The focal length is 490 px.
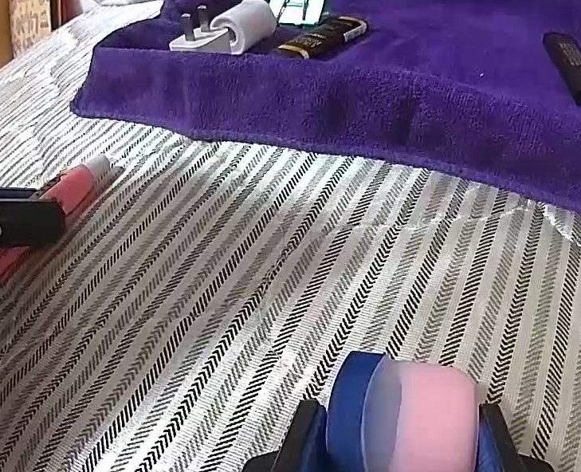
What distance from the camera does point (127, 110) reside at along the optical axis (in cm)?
25.3

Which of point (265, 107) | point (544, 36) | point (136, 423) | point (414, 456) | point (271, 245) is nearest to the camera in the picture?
point (414, 456)

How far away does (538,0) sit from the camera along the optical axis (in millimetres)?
279

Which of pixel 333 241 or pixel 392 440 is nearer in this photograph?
pixel 392 440

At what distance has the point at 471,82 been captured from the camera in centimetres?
23.3

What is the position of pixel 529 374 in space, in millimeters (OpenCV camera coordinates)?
(66, 39, 122)

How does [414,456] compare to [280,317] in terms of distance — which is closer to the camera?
[414,456]

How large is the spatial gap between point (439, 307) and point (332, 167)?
7.9cm

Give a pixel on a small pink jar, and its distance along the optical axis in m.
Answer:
(418, 441), 0.099 m

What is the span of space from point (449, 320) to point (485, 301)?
0.56 inches

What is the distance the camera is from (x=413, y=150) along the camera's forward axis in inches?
7.36

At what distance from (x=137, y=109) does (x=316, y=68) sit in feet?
0.360

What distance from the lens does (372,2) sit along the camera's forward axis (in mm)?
329

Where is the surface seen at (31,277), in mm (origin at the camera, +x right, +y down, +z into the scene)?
(-108, 13, 181)

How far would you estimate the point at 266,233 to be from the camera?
0.178 meters

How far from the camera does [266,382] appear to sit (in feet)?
0.440

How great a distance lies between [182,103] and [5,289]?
115mm

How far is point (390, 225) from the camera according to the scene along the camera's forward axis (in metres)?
0.171
